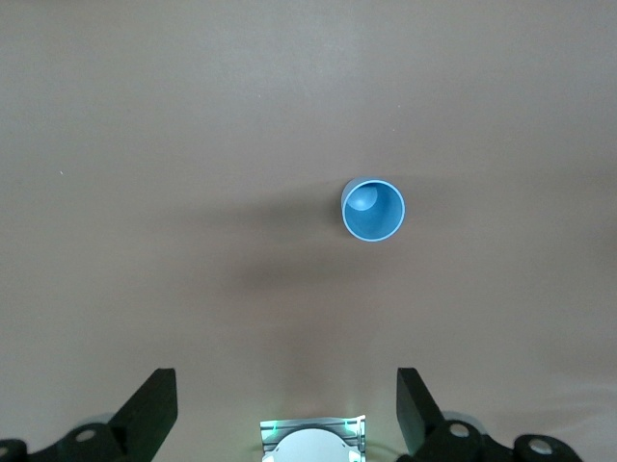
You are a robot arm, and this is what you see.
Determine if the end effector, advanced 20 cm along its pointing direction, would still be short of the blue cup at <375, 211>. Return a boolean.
true
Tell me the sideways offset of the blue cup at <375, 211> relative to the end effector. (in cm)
I'd say 10.2 cm to the right.
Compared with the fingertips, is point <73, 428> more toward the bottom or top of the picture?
Point <73, 428> is closer to the bottom edge than the fingertips.
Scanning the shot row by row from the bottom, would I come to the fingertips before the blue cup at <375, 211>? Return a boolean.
True.
